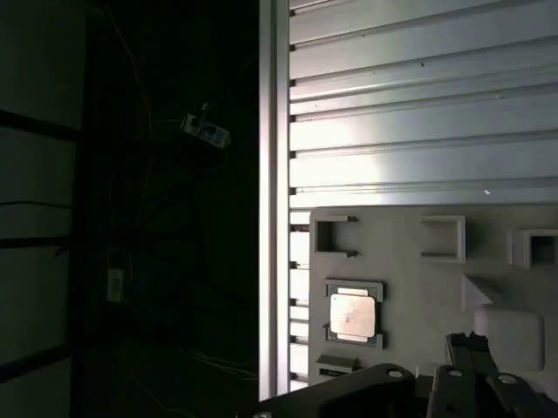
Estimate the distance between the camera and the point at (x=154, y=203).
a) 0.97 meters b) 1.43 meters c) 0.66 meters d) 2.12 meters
b)
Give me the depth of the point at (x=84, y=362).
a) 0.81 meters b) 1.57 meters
b)
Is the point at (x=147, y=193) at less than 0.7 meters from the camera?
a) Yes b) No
b)
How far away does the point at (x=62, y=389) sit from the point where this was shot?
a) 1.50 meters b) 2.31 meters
a)
